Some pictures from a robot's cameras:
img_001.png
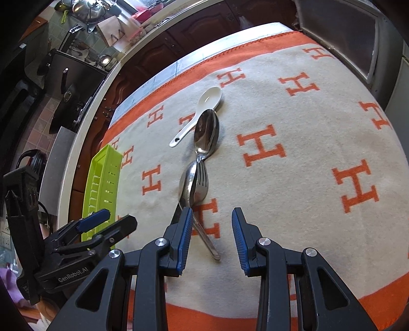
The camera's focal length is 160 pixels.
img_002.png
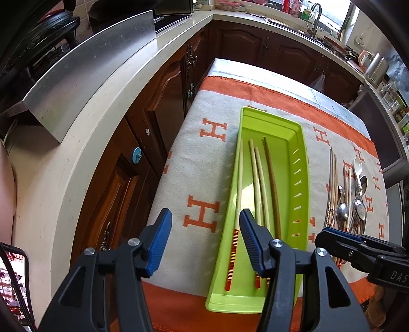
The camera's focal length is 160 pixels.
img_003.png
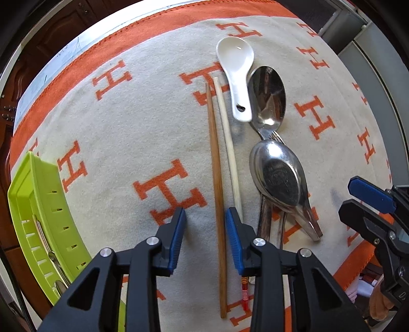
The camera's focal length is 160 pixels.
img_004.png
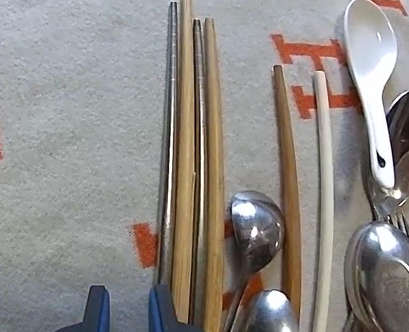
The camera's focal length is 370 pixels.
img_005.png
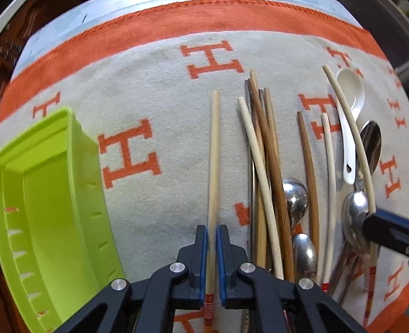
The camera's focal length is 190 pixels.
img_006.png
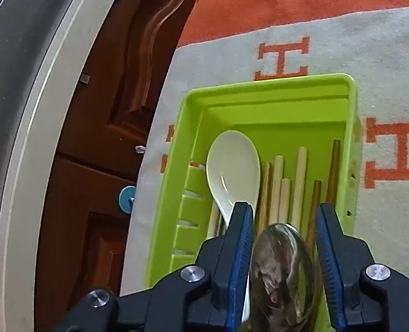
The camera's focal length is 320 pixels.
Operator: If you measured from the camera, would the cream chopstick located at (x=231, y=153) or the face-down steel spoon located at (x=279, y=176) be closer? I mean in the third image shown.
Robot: The face-down steel spoon
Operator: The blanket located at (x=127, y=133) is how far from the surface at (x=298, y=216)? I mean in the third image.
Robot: Approximately 6.5 inches
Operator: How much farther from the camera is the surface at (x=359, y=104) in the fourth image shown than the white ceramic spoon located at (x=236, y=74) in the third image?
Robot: 2.3 inches
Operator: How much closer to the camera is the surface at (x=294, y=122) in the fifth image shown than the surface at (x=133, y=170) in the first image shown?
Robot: 5.5 inches
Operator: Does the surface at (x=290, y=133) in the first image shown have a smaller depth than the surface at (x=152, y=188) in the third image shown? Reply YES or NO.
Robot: NO
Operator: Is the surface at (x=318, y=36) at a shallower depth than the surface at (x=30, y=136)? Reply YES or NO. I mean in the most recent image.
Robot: YES
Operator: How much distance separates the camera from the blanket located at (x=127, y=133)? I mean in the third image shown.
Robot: Approximately 5.2 inches
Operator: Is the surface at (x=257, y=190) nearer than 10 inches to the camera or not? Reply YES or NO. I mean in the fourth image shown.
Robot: YES
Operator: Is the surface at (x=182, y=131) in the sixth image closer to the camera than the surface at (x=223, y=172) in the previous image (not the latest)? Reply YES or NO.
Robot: NO
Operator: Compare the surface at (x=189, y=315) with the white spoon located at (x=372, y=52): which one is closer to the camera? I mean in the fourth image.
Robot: The surface at (x=189, y=315)
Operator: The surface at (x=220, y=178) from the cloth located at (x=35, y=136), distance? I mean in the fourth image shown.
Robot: Approximately 2.9 inches
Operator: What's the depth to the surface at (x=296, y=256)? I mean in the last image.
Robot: Approximately 5.8 inches
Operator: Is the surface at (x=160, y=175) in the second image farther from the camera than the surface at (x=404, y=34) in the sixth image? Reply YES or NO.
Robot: YES
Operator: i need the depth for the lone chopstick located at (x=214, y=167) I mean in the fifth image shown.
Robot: Approximately 5.3 inches
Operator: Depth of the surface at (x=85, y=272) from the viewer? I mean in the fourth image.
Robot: Approximately 4.9 inches
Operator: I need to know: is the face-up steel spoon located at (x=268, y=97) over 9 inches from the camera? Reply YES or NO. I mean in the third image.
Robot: NO
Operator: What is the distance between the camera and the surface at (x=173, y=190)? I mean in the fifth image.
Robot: Approximately 5.1 inches
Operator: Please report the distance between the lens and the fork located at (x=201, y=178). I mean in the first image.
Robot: Approximately 7.2 inches
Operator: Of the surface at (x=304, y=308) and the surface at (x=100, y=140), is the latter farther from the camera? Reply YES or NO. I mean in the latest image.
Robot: YES
